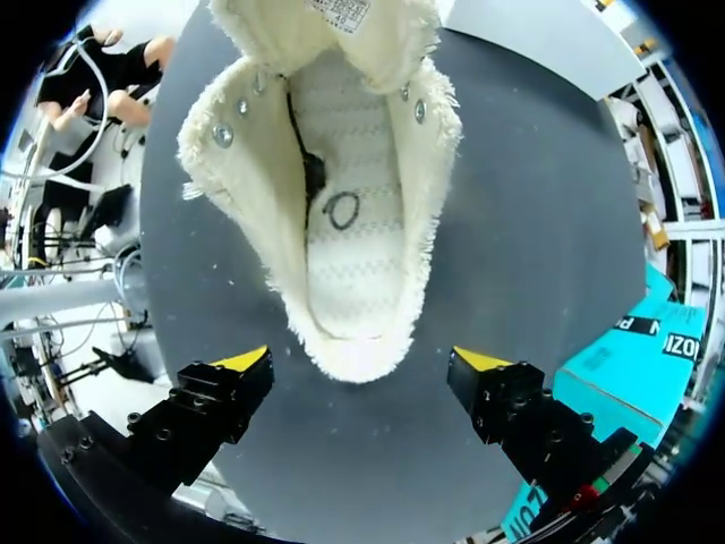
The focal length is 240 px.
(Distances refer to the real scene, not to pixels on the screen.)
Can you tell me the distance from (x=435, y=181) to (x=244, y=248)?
0.452 feet

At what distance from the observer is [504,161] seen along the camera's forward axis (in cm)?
16.1

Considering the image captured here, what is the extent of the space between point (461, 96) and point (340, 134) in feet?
0.382

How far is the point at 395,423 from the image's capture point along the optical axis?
0.167 meters

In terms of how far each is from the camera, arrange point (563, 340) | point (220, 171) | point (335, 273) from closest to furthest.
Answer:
point (220, 171)
point (335, 273)
point (563, 340)

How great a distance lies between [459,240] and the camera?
0.534 ft

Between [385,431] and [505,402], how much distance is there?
0.479 ft

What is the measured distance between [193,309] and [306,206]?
126mm

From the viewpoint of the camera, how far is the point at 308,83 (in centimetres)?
14.8

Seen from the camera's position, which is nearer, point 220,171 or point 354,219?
point 220,171

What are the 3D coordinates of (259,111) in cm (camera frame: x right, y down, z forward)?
(-5.0, -7.6, 9.0)

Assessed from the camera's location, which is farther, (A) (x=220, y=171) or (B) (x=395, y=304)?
(B) (x=395, y=304)

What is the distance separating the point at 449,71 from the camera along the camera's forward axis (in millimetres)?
155

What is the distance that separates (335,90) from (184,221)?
0.534 feet

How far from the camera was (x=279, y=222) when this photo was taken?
0.113m

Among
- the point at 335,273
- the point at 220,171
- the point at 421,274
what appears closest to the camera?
the point at 220,171

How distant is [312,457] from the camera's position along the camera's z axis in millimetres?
166

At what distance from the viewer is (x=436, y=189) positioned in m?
0.077

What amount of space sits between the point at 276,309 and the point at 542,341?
9.05 inches

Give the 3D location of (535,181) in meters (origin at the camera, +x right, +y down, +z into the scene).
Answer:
(0.154, -0.078, 0.163)

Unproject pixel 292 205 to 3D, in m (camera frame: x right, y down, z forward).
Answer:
(-0.040, -0.036, 0.130)

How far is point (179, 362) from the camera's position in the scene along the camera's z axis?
0.159 meters

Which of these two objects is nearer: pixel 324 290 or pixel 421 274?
pixel 421 274
